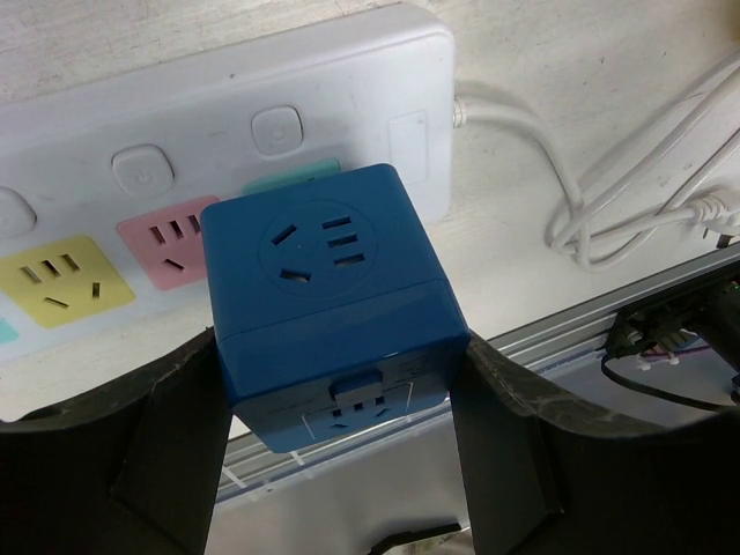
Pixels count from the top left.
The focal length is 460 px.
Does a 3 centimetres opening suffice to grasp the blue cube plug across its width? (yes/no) No.
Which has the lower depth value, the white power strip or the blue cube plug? The blue cube plug.
